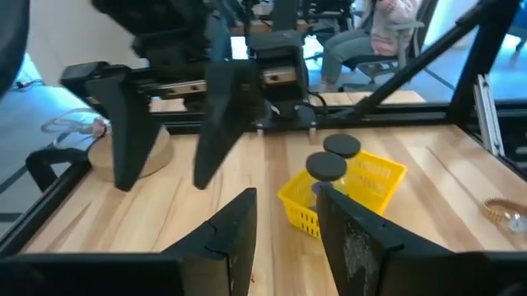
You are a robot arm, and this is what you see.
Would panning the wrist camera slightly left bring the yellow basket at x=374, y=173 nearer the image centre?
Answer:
No.
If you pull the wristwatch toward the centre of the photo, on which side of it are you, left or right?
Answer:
Left.
